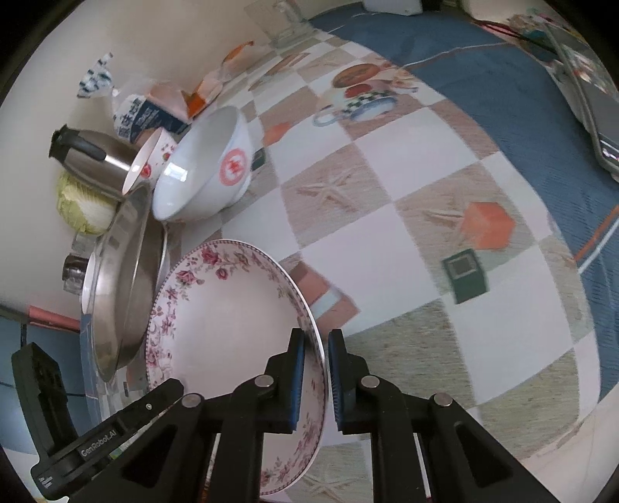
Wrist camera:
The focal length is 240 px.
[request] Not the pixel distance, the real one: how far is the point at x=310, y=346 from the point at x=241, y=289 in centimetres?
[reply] 6.8
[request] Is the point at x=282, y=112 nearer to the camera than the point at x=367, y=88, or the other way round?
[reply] point at x=367, y=88
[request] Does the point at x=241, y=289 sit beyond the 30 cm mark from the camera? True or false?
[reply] false
